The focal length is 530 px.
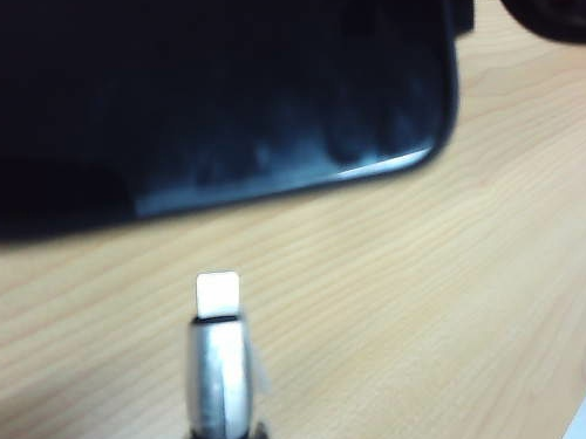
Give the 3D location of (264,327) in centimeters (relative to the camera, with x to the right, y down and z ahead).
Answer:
(-1.0, 3.7, 18.3)

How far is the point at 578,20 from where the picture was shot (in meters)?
0.11

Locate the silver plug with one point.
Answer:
[217,351]

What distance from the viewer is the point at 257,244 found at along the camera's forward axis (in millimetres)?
193

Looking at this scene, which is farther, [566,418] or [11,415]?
[566,418]

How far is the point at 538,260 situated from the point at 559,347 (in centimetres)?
5.3

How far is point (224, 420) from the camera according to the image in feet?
0.27

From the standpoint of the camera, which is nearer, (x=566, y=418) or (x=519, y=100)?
(x=566, y=418)

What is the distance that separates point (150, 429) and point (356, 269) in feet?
0.35

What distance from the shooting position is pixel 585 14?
0.351 ft

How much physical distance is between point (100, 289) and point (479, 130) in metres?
0.27

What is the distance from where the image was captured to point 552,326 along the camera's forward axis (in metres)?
0.32

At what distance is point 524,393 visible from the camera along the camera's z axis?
0.894ft

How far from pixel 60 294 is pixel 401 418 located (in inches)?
5.43

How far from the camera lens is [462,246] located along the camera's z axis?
0.925 ft

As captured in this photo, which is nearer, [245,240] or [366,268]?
[245,240]

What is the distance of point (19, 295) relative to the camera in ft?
0.45

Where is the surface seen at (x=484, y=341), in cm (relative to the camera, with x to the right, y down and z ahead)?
(9.5, 6.0, 26.6)
